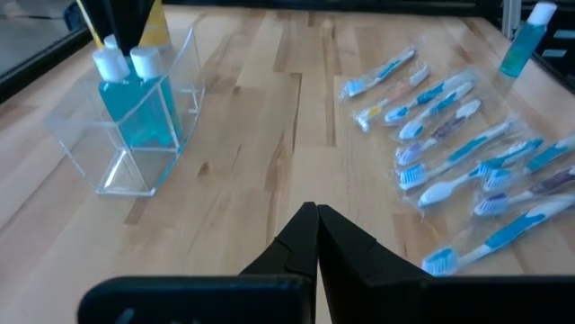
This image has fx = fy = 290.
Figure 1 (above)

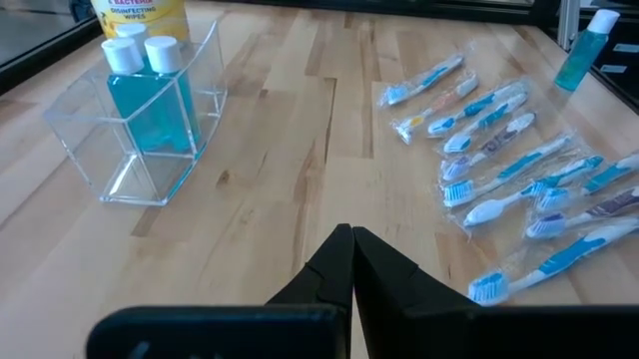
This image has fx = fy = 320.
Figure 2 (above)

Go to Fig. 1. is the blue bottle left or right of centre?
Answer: right
